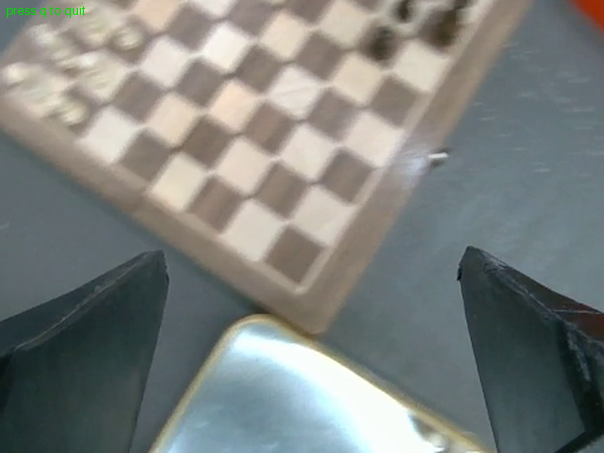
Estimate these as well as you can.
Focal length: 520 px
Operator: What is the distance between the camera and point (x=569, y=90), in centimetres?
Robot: 36.8 cm
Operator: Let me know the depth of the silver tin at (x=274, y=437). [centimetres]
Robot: 33.6 cm
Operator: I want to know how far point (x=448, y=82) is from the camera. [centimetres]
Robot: 34.5 cm
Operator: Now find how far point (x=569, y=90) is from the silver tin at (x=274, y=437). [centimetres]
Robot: 31.5 cm
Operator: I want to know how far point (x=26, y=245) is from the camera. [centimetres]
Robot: 36.1 cm
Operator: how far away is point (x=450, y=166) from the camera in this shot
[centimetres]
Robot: 36.2 cm
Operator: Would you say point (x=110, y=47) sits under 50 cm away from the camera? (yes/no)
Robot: yes
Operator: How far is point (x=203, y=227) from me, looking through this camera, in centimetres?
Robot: 33.5 cm
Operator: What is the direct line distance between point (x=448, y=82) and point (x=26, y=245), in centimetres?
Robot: 31.0 cm
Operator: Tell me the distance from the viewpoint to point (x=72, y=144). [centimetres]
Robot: 34.4 cm
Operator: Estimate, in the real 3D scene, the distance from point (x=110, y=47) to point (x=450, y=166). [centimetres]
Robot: 25.0 cm
